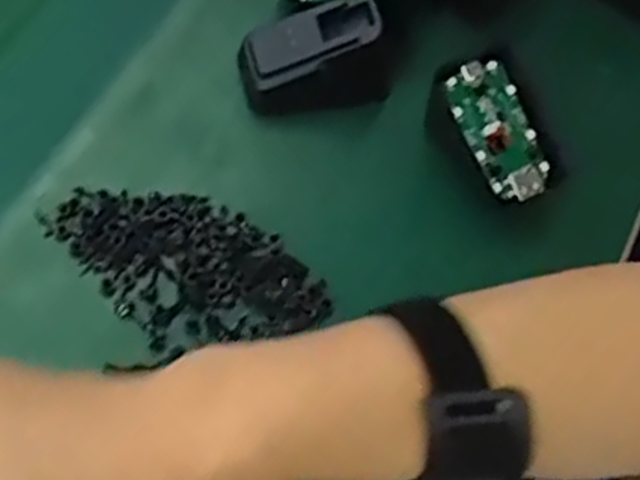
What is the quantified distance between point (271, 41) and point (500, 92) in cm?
10.5

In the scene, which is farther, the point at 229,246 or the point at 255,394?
the point at 229,246

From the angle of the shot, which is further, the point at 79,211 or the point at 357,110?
the point at 357,110

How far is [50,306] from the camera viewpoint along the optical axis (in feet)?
1.213

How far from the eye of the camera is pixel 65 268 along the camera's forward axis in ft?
1.225

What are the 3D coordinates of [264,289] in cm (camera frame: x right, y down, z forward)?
(-2.4, 2.1, 37.7)

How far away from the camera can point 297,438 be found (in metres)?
0.275

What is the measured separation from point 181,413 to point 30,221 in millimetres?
152

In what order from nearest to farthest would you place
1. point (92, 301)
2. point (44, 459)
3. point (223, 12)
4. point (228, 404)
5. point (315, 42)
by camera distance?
point (44, 459) → point (228, 404) → point (92, 301) → point (315, 42) → point (223, 12)

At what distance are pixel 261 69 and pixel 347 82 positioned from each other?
0.040 m

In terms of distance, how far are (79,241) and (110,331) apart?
42 mm

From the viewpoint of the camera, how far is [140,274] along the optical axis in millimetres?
376

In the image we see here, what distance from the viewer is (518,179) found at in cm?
39.8

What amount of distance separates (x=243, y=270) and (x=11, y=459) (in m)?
0.153

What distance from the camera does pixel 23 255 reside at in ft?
1.234

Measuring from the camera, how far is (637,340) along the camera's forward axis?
0.307 metres

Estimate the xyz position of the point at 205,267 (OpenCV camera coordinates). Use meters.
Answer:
(-0.049, 0.012, 0.379)

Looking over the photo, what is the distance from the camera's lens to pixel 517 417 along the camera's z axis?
0.288 meters

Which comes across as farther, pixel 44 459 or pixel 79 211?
pixel 79 211

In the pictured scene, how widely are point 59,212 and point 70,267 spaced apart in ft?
0.084

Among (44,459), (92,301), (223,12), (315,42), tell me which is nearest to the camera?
(44,459)

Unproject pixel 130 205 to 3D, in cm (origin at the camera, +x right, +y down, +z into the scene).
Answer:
(-8.3, -1.5, 38.7)

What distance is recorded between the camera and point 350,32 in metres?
0.409
